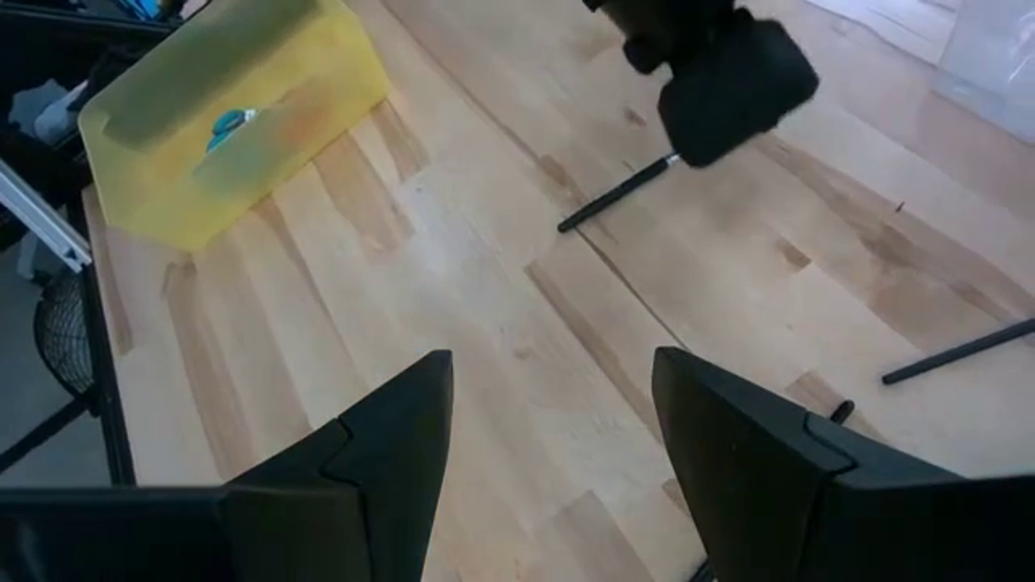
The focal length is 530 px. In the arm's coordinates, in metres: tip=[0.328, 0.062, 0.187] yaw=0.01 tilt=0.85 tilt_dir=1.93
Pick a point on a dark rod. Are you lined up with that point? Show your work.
Dark rod: pixel (1019, 330)
Going straight down, the gripper lands at: (671, 468)
Offset right in the picture ~ 0.169 m
Offset up in the picture ~ 0.057 m
Picture right, in the arm's axes = (cos(yaw), sin(yaw)) = (cos(0.01), sin(0.01)) = (1.000, 0.010)
Picture up, in the arm's axes = (-sin(yaw), cos(yaw)) = (-0.010, 1.000)
Move = offset right * picture right + offset up * picture up = 0.169 * (1.000, 0.010) + 0.057 * (-0.010, 1.000) = (0.168, 0.059) m
Goal = tip + move = (0.328, 0.062) + (0.168, 0.059) = (0.496, 0.121) m
Distance to move = sqrt(0.168**2 + 0.059**2) = 0.178 m
Lined up (within 0.02 m)? 0.178 >= 0.02, so no
